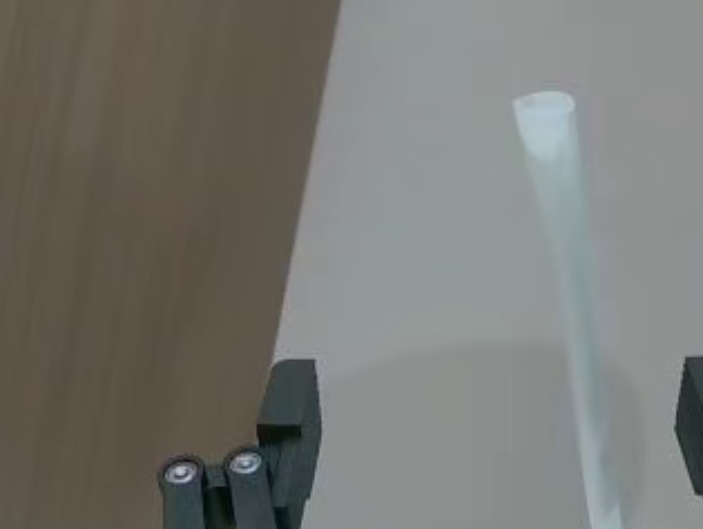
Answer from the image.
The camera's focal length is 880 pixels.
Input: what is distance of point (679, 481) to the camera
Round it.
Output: The distance from the camera to point (679, 481) is 0.66 m.
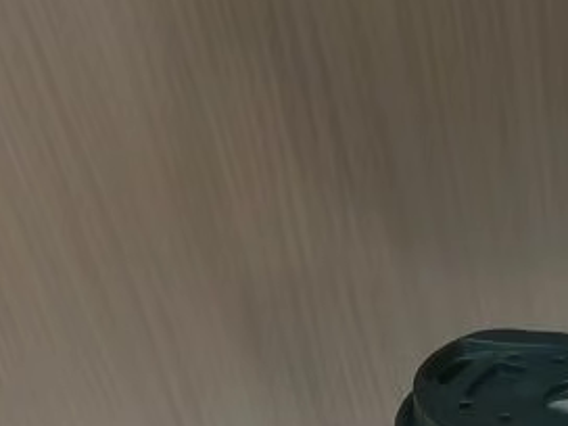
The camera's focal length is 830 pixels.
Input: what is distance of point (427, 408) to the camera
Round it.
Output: The distance from the camera to point (427, 408) is 0.28 m.
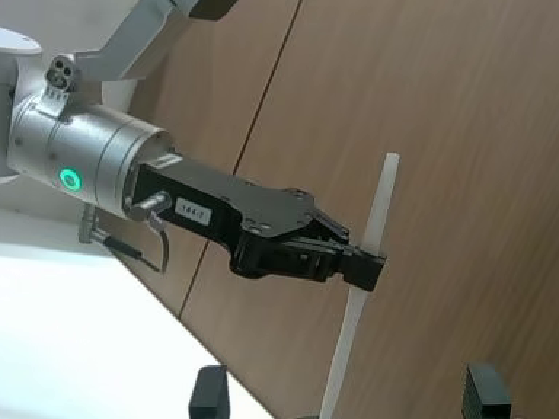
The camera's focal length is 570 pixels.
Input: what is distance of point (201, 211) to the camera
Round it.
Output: The distance from the camera to point (201, 211) is 0.31 m.
